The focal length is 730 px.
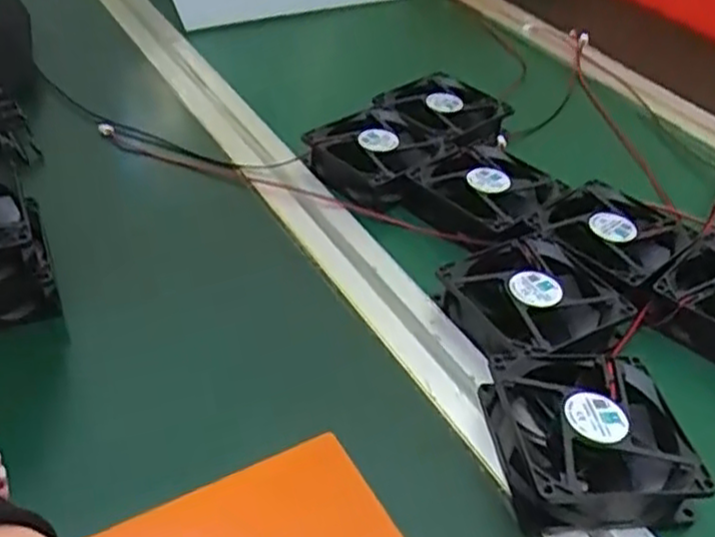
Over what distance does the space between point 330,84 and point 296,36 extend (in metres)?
0.153

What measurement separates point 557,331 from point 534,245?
6.0cm

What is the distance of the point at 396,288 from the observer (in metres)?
0.427

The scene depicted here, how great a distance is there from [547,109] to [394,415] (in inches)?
13.24

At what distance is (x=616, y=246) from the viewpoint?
17.24 inches

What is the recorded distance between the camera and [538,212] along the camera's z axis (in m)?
0.457

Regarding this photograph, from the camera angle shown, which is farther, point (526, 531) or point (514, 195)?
point (514, 195)

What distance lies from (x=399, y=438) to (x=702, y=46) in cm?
55.4

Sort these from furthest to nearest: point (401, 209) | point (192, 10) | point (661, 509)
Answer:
1. point (192, 10)
2. point (401, 209)
3. point (661, 509)

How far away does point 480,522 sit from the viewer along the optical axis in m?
0.329

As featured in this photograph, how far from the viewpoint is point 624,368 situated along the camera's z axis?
355 millimetres

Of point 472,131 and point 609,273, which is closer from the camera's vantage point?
point 609,273

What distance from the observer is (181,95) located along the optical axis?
796 millimetres

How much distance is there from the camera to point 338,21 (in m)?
0.796

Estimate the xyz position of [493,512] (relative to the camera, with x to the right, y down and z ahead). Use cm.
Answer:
(6.0, 10.8, 32.4)

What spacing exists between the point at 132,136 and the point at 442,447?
322 mm

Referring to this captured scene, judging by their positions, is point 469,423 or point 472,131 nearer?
point 469,423

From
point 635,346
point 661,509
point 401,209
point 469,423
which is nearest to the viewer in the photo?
point 661,509

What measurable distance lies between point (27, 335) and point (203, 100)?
490mm

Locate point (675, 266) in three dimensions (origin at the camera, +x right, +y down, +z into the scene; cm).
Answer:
(18.2, -0.1, 42.0)

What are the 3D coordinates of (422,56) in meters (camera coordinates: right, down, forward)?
(0.083, -0.273, 0.943)

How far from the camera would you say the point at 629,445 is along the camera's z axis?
1.049 ft

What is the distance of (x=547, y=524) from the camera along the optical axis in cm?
30.9
